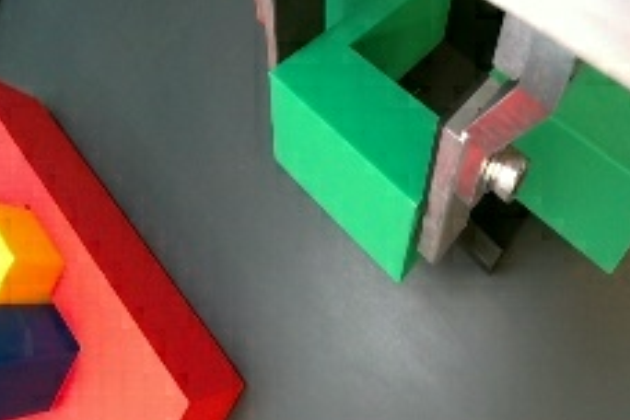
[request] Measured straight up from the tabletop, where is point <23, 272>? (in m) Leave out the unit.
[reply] 0.074
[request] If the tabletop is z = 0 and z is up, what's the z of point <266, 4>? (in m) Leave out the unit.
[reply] 0.096
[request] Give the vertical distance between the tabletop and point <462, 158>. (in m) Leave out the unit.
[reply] 0.109
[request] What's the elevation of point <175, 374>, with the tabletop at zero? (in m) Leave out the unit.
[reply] 0.050
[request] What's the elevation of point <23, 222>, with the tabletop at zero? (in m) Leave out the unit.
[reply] 0.064
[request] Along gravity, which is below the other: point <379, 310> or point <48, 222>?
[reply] point <379, 310>
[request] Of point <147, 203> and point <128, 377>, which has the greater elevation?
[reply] point <128, 377>
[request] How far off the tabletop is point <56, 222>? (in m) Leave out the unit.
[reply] 0.054
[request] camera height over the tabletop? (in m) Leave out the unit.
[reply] 0.224
